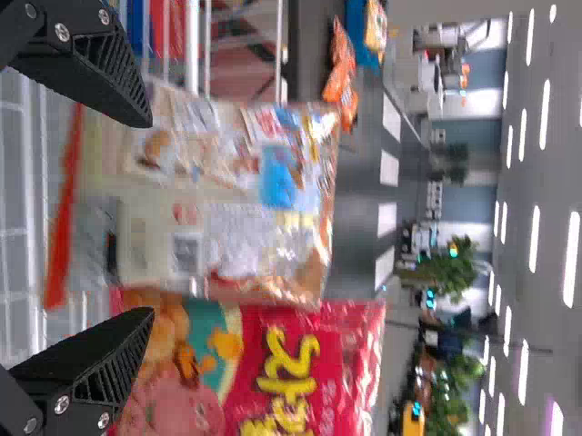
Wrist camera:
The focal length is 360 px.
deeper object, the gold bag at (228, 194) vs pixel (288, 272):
Pixel (288, 272).
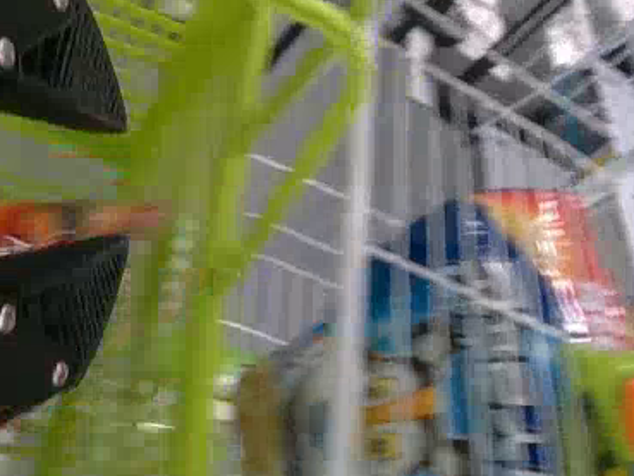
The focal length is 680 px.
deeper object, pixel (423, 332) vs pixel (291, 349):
Pixel (291, 349).
